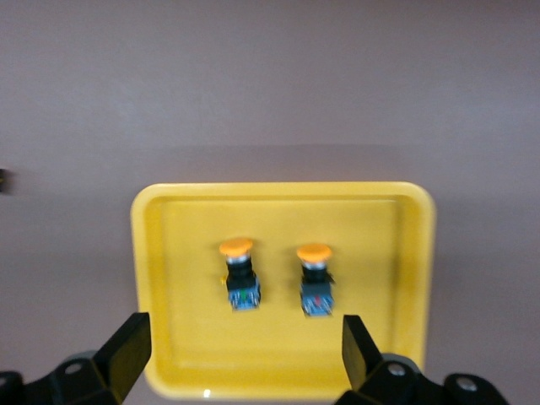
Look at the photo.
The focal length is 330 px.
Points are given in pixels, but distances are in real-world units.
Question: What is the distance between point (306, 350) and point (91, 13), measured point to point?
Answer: Roughly 46.4cm in a straight line.

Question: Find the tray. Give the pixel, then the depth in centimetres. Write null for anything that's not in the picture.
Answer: (186, 355), 41.5cm

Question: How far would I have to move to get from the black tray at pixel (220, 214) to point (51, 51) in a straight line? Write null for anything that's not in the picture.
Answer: null

